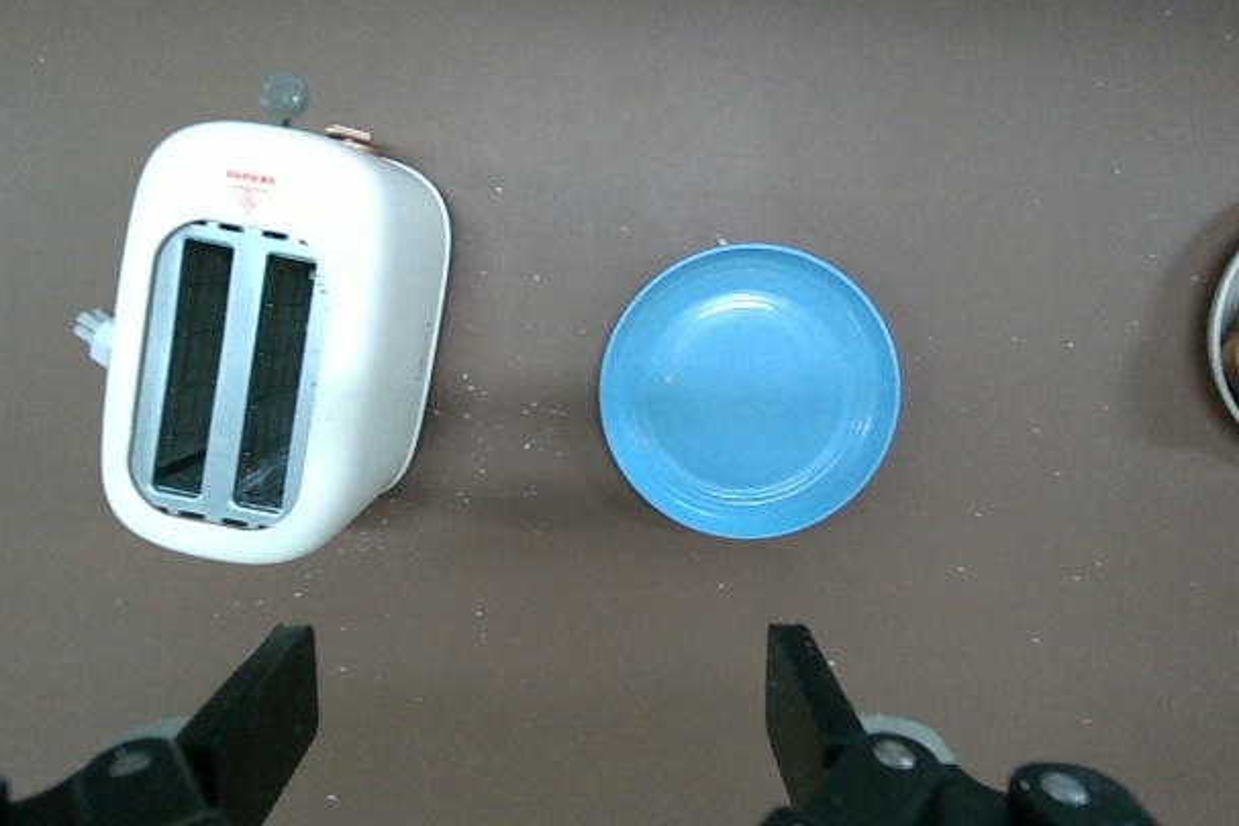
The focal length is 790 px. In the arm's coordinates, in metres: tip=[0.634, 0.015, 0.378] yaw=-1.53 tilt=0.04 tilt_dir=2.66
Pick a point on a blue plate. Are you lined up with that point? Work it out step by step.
Blue plate: at (752, 366)
Spot straight below the gripper: (590, 365)
Error right in the picture ≈ 0.111 m
Error up in the picture ≈ -0.002 m
Picture right, in the arm's axes = (cos(yaw), sin(yaw)) = (cos(-1.53), sin(-1.53)) = (0.041, -0.999)
Picture up, in the arm's axes = (-sin(yaw), cos(yaw)) = (0.999, 0.041)
Move = error right × picture right + error up × picture up = 0.111 × (0.041, -0.999) + (-0.002) × (0.999, 0.041) = (0.003, -0.111) m
Goal = tip + move = (0.634, 0.015) + (0.003, -0.111) = (0.637, -0.096) m
Distance to move = √(0.003² + (-0.111)²) = 0.111 m
Lined up (within 0.02 m)? 0.111 ≥ 0.02, so no
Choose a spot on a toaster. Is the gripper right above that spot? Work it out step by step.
Toaster: at (266, 345)
Spot straight below the gripper: (590, 365)
Error right in the picture ≈ -0.160 m
Error up in the picture ≈ 0.036 m
Picture right, in the arm's axes = (cos(yaw), sin(yaw)) = (cos(-1.53), sin(-1.53)) = (0.041, -0.999)
Picture up, in the arm's axes = (-sin(yaw), cos(yaw)) = (0.999, 0.041)
Move = error right × picture right + error up × picture up = -0.160 × (0.041, -0.999) + 0.036 × (0.999, 0.041) = (0.029, 0.161) m
Goal = tip + move = (0.634, 0.015) + (0.029, 0.161) = (0.663, 0.176) m
Distance to move = √(0.029² + 0.161²) = 0.164 m
Lined up (within 0.02 m)? 0.164 ≥ 0.02, so no
